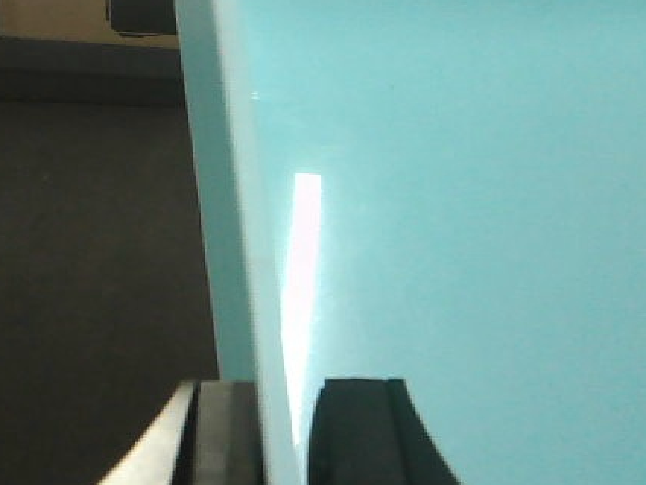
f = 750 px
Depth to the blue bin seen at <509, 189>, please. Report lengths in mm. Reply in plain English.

The blue bin seen at <509, 189> is at a depth of 231 millimeters.

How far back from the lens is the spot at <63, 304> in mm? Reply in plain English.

From the viewpoint of this photo, the spot at <63, 304> is 649 millimeters away.

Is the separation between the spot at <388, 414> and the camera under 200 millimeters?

yes

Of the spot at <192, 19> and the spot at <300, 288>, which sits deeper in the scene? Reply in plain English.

Between the spot at <192, 19> and the spot at <300, 288>, the greater distance from the camera belongs to the spot at <300, 288>.

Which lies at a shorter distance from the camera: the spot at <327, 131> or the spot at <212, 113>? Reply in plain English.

Out of the spot at <327, 131> and the spot at <212, 113>, closest to the camera is the spot at <212, 113>.

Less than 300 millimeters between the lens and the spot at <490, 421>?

yes

